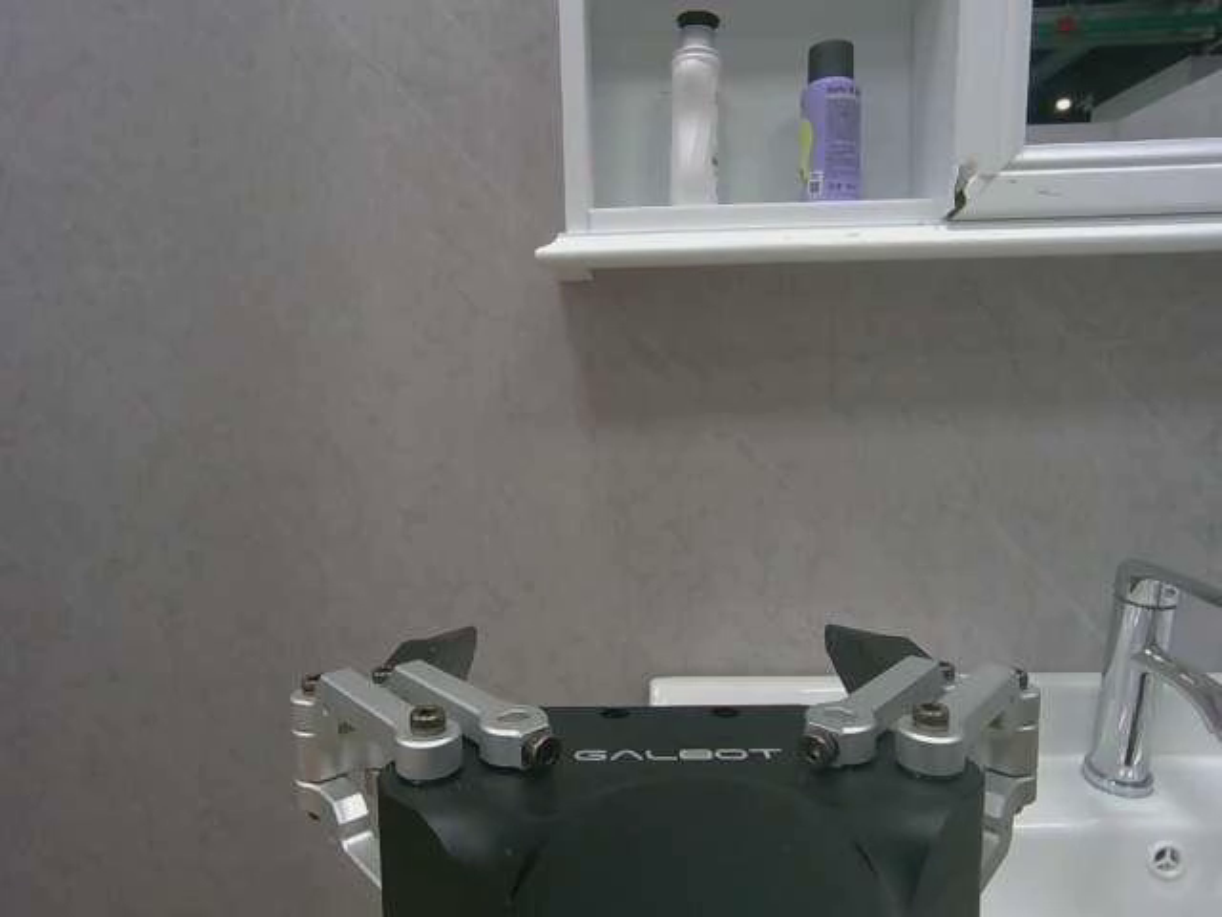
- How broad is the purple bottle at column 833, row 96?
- I'd estimate 4.2 cm.
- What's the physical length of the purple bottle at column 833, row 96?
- Estimated 11.9 cm.
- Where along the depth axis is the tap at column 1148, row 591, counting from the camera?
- Roughly 58.0 cm.
